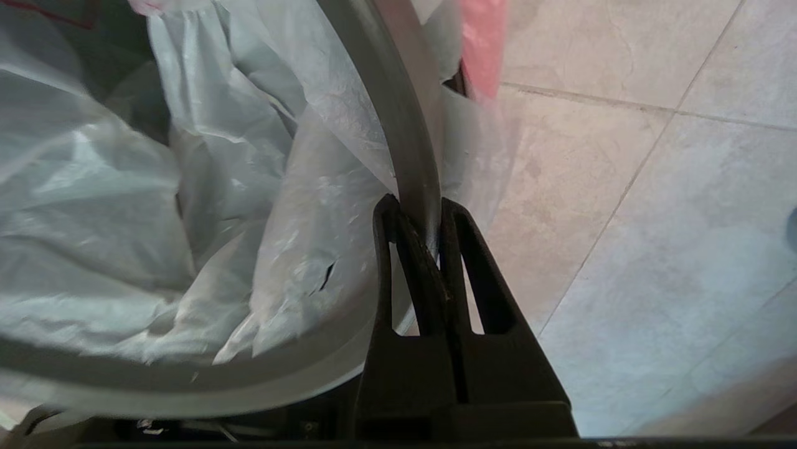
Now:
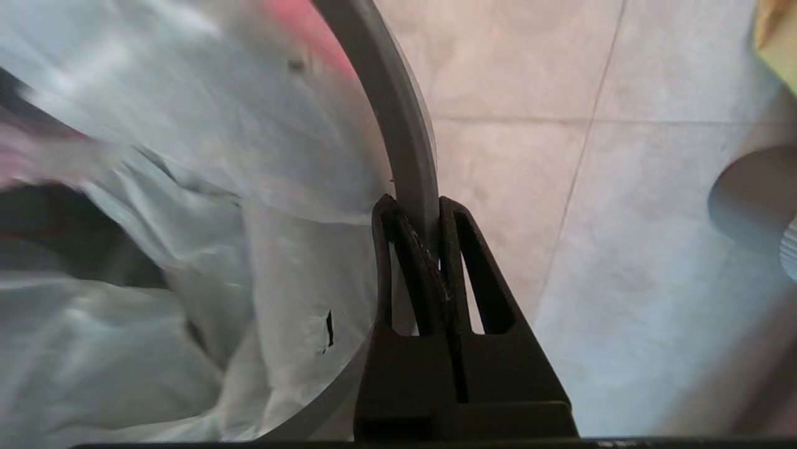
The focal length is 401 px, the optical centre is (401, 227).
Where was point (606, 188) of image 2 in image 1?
[672, 184]
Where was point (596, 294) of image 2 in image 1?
[633, 287]
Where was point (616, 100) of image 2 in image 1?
[711, 92]
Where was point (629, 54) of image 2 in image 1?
[744, 41]
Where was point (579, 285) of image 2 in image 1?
[617, 276]
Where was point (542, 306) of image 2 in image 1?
[573, 288]
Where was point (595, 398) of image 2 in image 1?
[606, 381]
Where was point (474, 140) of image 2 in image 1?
[538, 112]
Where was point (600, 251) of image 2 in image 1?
[649, 246]
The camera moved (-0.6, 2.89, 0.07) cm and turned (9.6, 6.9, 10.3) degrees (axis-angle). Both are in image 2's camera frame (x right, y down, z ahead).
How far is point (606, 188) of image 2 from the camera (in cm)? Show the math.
In image 1: (672, 184)
Lens distortion: small
Without the rotation = (672, 184) rotated by (-9.6, -6.9, -10.3) degrees = (599, 212)
Shift in y = 212 - 188 = 24 px
Pixels from centre = 212 - 227 = -15 px
Depth = (focal length * move down - pixels from centre * move ahead) / shift = (401 * 2.89 - (-15) * 0.07) / 24 = (1158.89 - (-1.05)) / 24 = 1159.94 / 24 = 48.3 cm
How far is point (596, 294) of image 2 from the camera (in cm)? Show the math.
In image 1: (633, 287)
Lens distortion: small
Without the rotation = (633, 287) rotated by (-9.6, -6.9, -10.3) degrees = (591, 314)
Shift in y = 314 - 294 = 20 px
Pixels from centre = 314 - 227 = 87 px
Depth = (focal length * move down - pixels from centre * move ahead) / shift = (401 * 2.89 - 87 * 0.07) / 20 = (1158.89 - 6.09) / 20 = 1152.8 / 20 = 57.6 cm
